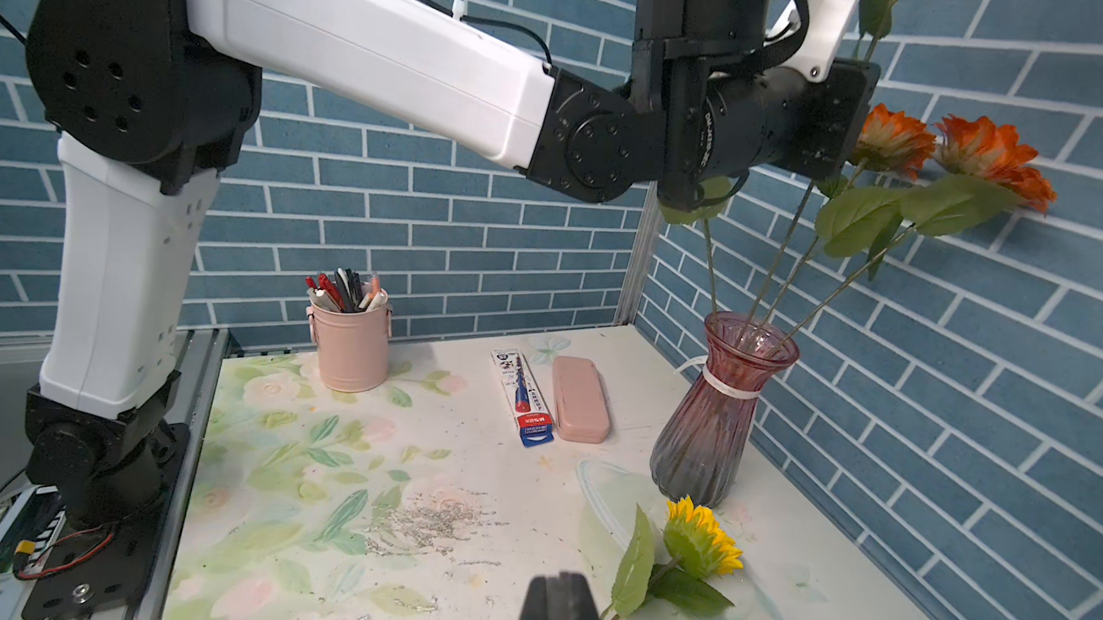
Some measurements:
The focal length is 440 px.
How broad is the pink case at (582, 417)? Answer: The real width of the pink case at (582, 417) is roughly 8 cm.
Compared to 10 cm, is the sunflower at (698, 544) wider? Write 1 for yes and 0 for no. Answer: 0
depth of the orange rose at (983, 150) Answer: The depth of the orange rose at (983, 150) is 36 cm.
Can you estimate how far the sunflower at (698, 544) is from the pink case at (582, 417)? Answer: In the real scene, the pink case at (582, 417) and the sunflower at (698, 544) are separated by 21 cm, point to point.
I want the one farther from the camera, the sunflower at (698, 544) or the pen box at (522, 392). Answer: For the sunflower at (698, 544) versus the pen box at (522, 392), the deeper object is the pen box.
